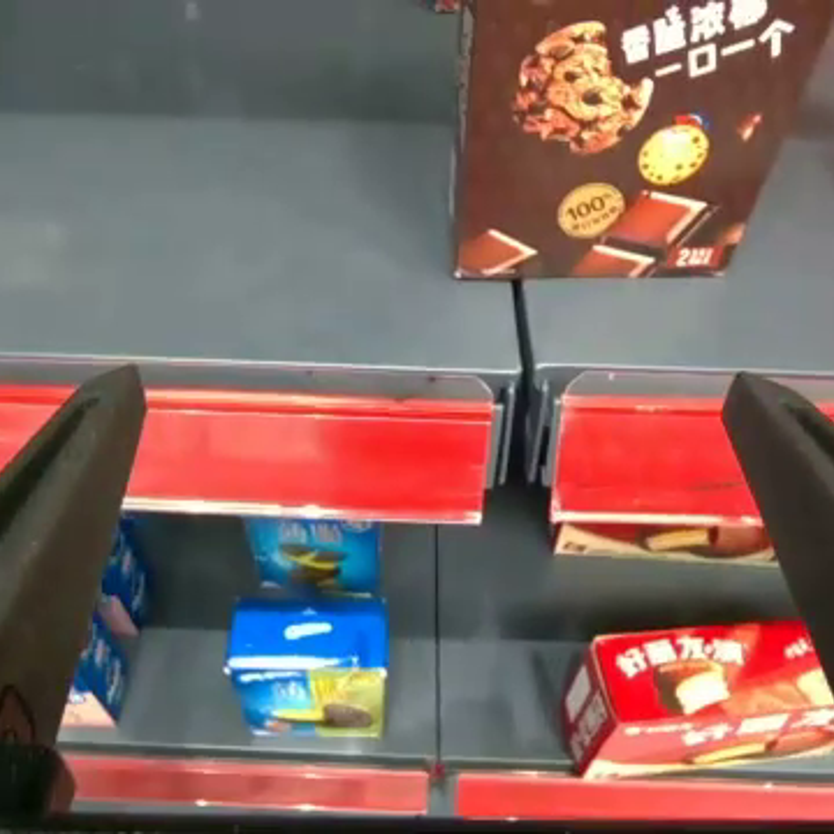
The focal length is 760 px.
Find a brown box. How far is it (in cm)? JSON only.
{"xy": [633, 140], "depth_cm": 21.0}
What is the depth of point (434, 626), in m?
0.610
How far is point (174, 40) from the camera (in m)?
0.354
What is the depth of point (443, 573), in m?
0.636
